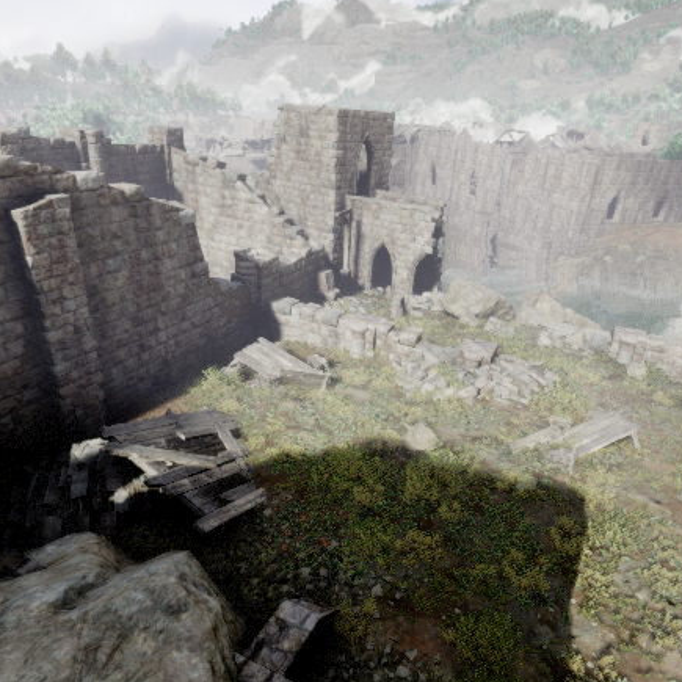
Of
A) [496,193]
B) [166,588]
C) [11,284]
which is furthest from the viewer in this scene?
[496,193]

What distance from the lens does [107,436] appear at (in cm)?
1217

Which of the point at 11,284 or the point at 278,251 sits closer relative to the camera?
the point at 11,284

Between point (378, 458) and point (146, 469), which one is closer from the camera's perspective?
point (146, 469)

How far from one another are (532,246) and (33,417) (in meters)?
43.4

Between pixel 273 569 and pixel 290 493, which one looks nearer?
pixel 273 569

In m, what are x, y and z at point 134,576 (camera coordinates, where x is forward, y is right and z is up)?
(7.97, -3.22, -3.70)

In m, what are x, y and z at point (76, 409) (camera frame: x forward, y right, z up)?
(14.77, -7.48, -1.99)

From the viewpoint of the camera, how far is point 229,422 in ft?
51.1

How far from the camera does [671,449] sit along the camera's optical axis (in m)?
13.8

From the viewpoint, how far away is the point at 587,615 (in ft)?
29.1

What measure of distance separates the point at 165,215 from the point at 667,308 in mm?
35516

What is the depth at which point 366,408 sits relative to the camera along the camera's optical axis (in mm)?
16512

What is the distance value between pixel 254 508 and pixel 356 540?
9.10 ft

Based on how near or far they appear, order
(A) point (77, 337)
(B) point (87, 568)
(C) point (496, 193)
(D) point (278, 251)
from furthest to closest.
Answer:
(C) point (496, 193), (D) point (278, 251), (A) point (77, 337), (B) point (87, 568)

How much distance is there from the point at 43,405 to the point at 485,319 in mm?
19368

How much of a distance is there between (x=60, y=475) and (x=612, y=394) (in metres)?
17.0

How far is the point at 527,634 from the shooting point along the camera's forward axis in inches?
340

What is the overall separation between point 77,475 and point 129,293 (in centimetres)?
599

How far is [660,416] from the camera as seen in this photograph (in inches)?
608

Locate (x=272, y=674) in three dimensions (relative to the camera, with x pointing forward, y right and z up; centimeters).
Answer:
(733, -100, -496)

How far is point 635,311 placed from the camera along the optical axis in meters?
35.7

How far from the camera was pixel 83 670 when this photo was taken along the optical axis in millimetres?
6728
